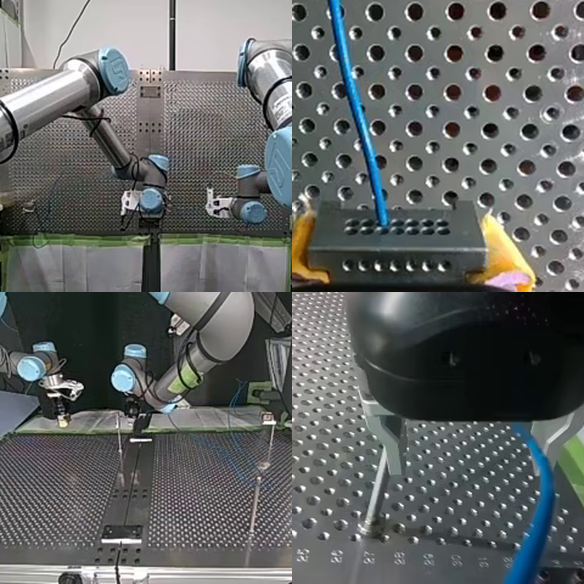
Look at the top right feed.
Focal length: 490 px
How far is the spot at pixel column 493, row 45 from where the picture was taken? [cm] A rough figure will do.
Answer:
25 cm
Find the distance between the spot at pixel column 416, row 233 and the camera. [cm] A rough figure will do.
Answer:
12 cm
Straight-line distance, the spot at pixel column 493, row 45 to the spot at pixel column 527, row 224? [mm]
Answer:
101 mm
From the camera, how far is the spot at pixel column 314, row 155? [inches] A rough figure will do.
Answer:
11 in
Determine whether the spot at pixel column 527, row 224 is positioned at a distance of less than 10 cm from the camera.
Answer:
no
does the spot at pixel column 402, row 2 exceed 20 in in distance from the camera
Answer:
no
